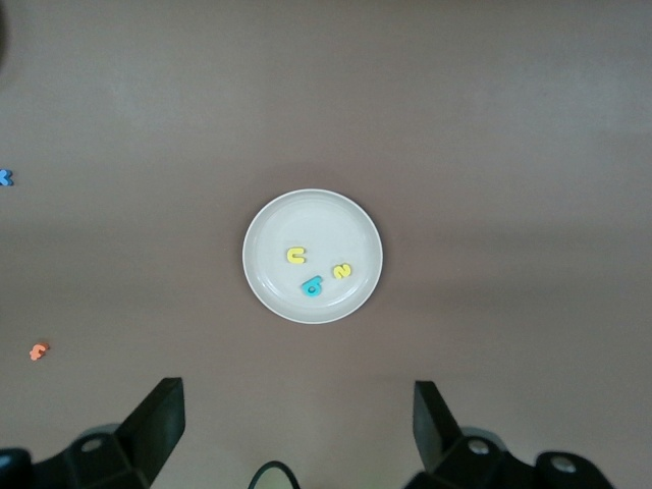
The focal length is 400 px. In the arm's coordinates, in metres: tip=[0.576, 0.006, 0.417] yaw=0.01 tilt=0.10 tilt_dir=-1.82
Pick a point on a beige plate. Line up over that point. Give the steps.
Beige plate: at (307, 218)
Spot straight below the gripper: (325, 227)
Gap right in the picture ≈ -0.025 m
Gap up in the picture ≈ 0.014 m
Picture right, in the arm's axes = (cos(yaw), sin(yaw)) = (cos(0.01), sin(0.01)) = (1.000, 0.010)
Picture up, in the arm's axes = (-sin(yaw), cos(yaw)) = (-0.010, 1.000)
Move = gap right * picture right + gap up * picture up = -0.025 * (1.000, 0.010) + 0.014 * (-0.010, 1.000) = (-0.025, 0.014) m
Target = tip + move = (0.576, 0.006) + (-0.025, 0.014) = (0.551, 0.020) m
Distance to move = sqrt((-0.025)^2 + 0.014^2) = 0.029 m
Lined up before moving (within 0.02 m)? 0.029 >= 0.02, so no
